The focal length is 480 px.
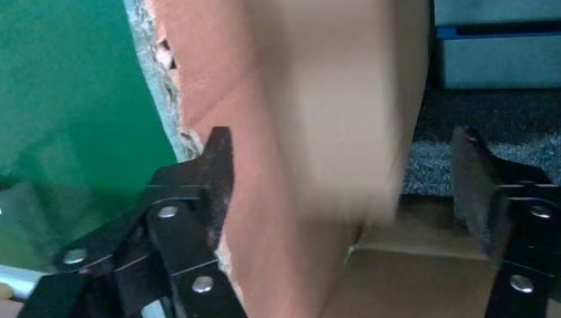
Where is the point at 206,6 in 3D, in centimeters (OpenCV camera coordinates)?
(-2.5, -5.3, 16.6)

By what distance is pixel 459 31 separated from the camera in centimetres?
35.3

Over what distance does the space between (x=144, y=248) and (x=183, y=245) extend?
13 mm

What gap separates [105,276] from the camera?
106mm

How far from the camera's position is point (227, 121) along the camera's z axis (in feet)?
0.60

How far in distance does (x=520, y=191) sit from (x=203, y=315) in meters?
0.09

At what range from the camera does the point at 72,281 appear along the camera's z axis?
0.325ft

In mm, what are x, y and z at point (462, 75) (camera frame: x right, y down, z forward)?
(135, -62, 347)

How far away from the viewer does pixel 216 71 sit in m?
0.17

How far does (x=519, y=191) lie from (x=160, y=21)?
0.11 metres

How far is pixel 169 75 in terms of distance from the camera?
15.1 centimetres

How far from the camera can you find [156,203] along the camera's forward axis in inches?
4.96

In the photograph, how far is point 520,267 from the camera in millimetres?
97

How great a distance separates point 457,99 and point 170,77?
0.26 metres
